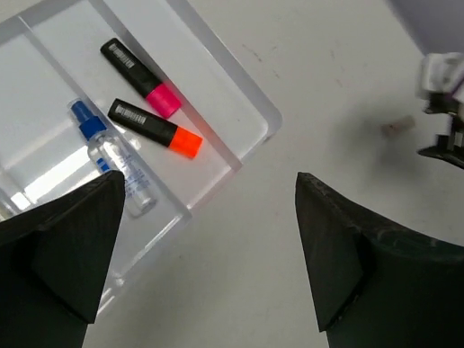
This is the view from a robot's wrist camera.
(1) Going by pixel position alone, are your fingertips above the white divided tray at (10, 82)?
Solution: No
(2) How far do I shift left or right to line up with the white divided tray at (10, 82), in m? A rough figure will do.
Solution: 0.21 m to the left
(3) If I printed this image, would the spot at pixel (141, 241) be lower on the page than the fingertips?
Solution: Yes
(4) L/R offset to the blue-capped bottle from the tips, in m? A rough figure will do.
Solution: 0.11 m to the left
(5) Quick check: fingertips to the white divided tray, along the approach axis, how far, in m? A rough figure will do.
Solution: Approx. 0.18 m
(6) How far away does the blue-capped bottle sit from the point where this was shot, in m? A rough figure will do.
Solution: Approx. 0.35 m
